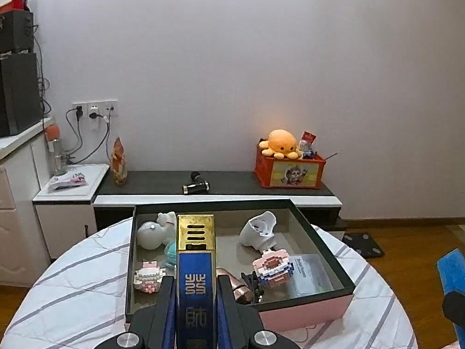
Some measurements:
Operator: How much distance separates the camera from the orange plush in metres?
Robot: Approx. 1.30 m.
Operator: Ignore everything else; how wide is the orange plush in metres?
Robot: Approx. 0.19 m.
